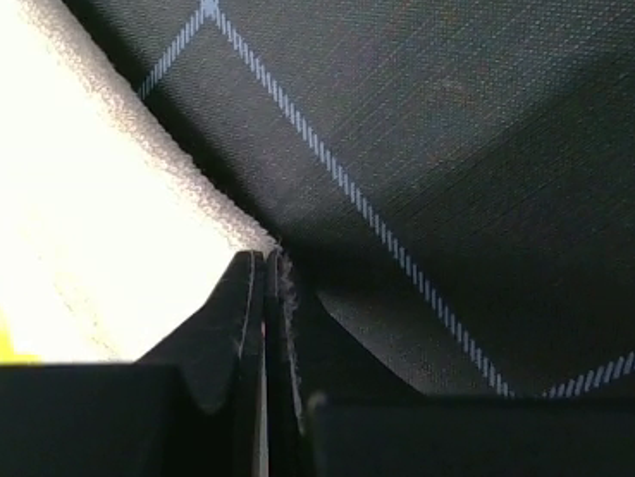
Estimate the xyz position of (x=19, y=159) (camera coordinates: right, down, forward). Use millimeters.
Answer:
(-82, -22, 179)

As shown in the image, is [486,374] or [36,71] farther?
[36,71]

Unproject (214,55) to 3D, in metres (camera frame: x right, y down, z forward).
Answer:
(-0.023, -0.040, 0.144)

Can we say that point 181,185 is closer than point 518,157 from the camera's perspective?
No

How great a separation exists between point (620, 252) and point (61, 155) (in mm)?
130

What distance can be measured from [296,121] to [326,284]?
37 mm

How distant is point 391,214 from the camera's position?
0.446 ft

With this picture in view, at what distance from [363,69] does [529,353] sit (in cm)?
6.2

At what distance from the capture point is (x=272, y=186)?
14.8 cm

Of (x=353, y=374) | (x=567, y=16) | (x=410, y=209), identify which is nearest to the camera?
(x=353, y=374)

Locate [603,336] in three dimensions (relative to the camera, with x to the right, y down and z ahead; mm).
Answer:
(50, 17, 123)

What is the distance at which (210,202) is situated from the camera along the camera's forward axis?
15.2 centimetres

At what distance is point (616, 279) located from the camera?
0.388ft

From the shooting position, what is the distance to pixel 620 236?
0.379 ft

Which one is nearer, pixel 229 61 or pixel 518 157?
pixel 518 157

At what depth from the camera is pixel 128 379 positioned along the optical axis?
0.111 ft

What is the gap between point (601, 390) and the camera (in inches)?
4.97

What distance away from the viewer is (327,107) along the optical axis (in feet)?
0.443

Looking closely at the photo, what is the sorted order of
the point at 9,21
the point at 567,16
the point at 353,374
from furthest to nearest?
the point at 9,21 → the point at 567,16 → the point at 353,374

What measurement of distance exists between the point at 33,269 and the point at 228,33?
0.098 metres

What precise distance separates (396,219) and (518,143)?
1.13 inches

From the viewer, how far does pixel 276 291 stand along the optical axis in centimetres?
11.9
